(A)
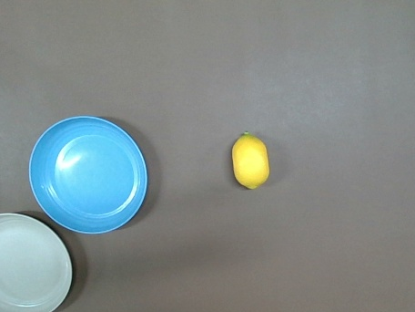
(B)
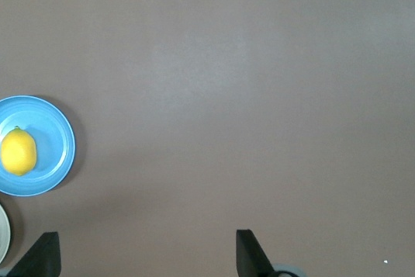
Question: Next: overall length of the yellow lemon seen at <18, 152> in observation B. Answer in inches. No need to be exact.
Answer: 4 inches

